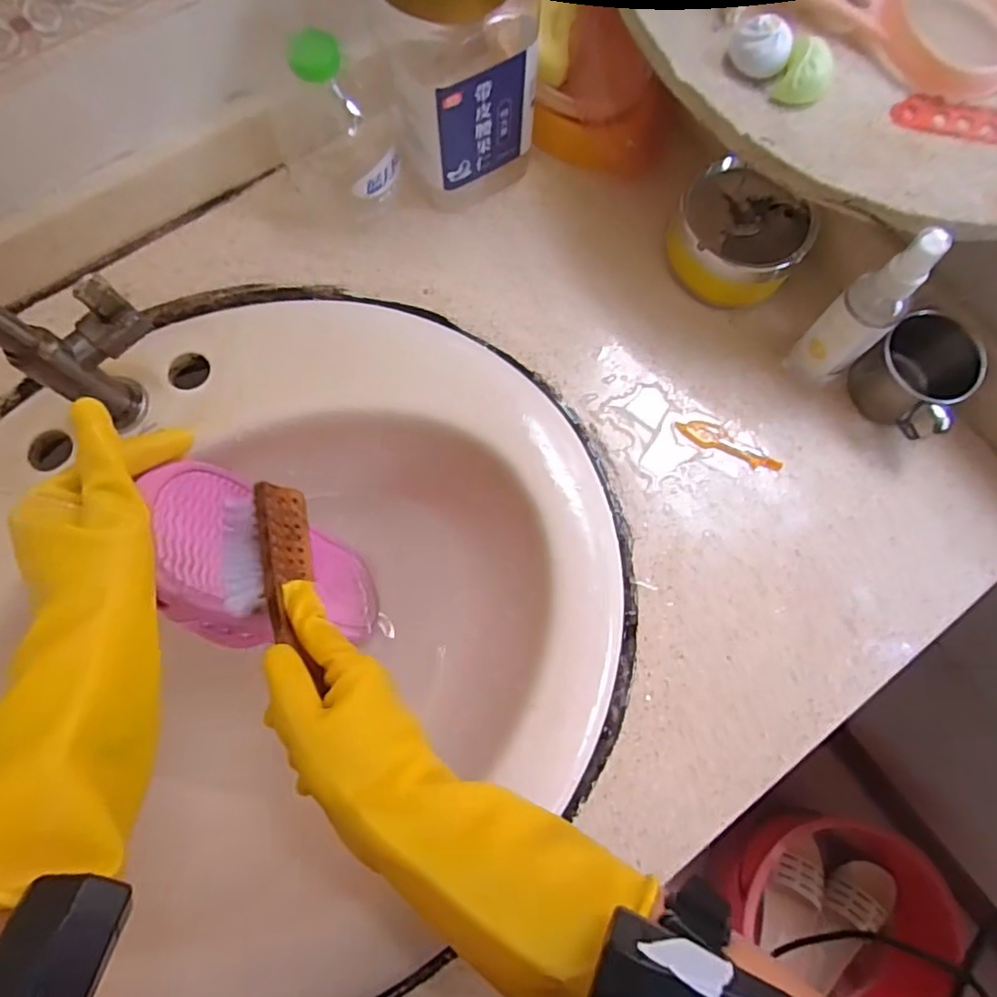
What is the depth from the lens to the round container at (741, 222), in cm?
47.5
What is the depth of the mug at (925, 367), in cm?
44.5
